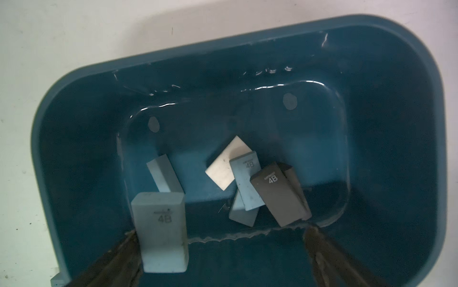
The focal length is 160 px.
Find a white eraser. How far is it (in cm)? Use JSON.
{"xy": [218, 170], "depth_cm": 15.1}
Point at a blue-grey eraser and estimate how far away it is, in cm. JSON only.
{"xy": [245, 166], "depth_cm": 14.0}
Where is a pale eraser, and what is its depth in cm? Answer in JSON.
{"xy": [245, 217], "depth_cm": 15.6}
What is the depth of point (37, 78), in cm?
16.3
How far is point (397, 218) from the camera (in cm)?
11.8
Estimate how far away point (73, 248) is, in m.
0.112
